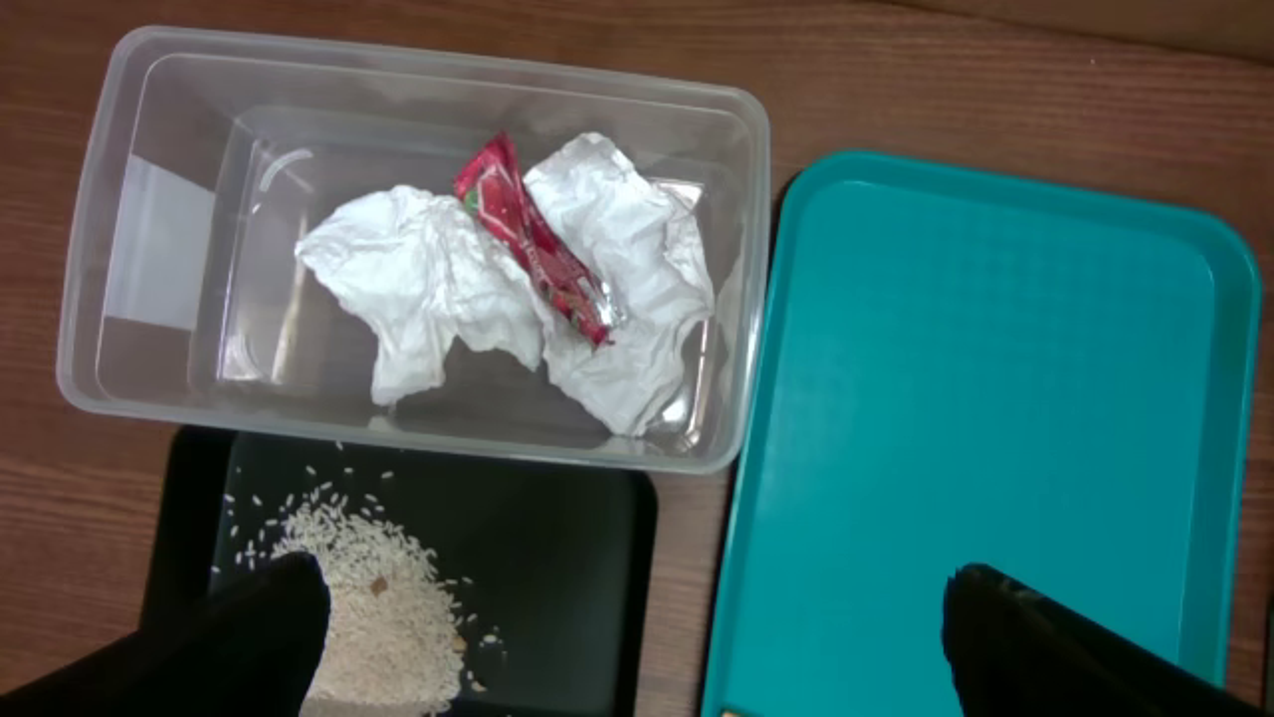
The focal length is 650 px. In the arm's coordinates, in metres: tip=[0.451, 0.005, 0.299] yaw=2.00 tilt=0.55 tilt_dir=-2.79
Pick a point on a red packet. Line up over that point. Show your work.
Red packet: at (492, 196)
Going straight down, the gripper lands at: (615, 473)
Gap right in the image ≈ -0.071 m
Gap up in the image ≈ 0.151 m
Image right, in the arm's axes = (cos(yaw), sin(yaw)) = (cos(2.00), sin(2.00)) = (-0.416, 0.909)
Image up, in the arm's axes = (-sin(yaw), cos(yaw)) = (-0.909, -0.416)
Move = gap right × image right + gap up × image up = -0.071 × (-0.416, 0.909) + 0.151 × (-0.909, -0.416) = (-0.108, -0.127) m
Goal = tip + move = (0.451, 0.005) + (-0.108, -0.127) = (0.343, -0.122) m
Length of the move = √((-0.108)² + (-0.127)²) = 0.167 m
Lined up already (within 0.02 m)? 0.167 ≥ 0.02, so no
